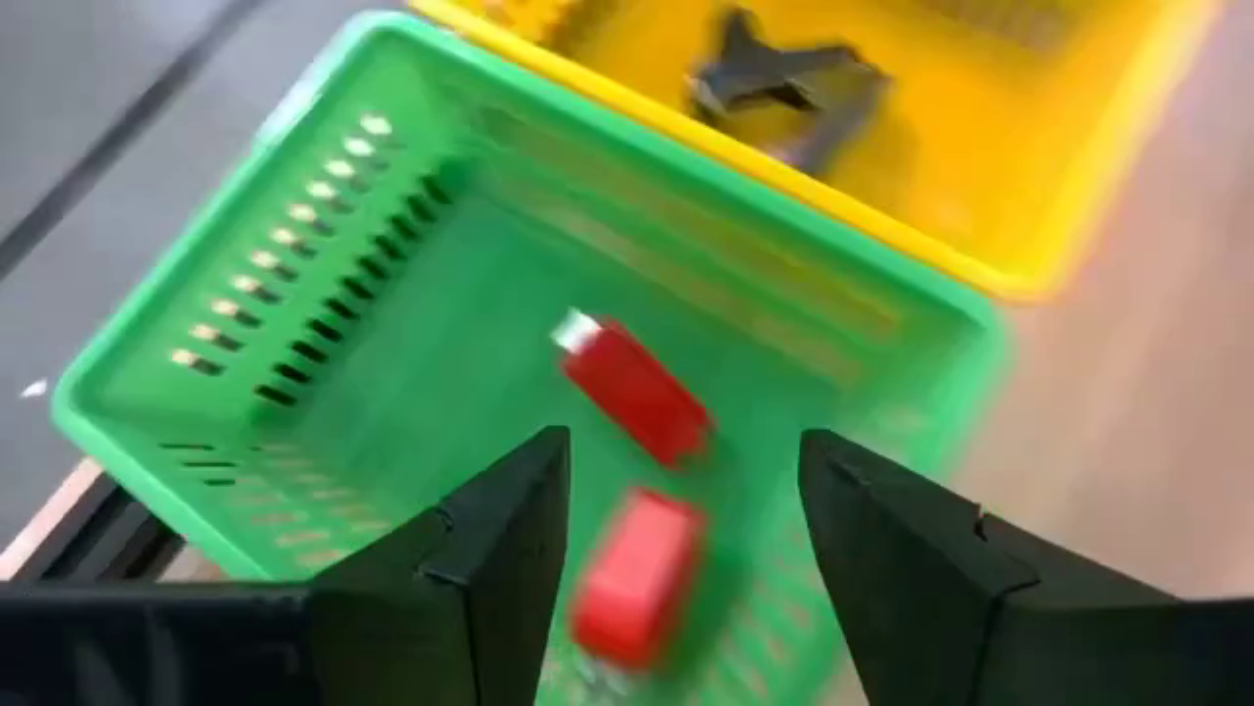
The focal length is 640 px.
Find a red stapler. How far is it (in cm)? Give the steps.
Location: (631, 389)
Edge pixels: (573, 330), (697, 450)
Span in pixels = sqrt((697 - 573)^2 + (450 - 330)^2) = 173 px
Real span ≈ 4.1 cm
Depth = focal length * real span / span in pixels = 640 * 4.1 / 173 = 15.2 cm
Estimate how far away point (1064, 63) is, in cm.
17.9
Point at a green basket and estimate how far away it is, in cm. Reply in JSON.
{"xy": [294, 312], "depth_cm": 16.1}
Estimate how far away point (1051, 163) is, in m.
0.139
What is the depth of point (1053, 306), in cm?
16.7
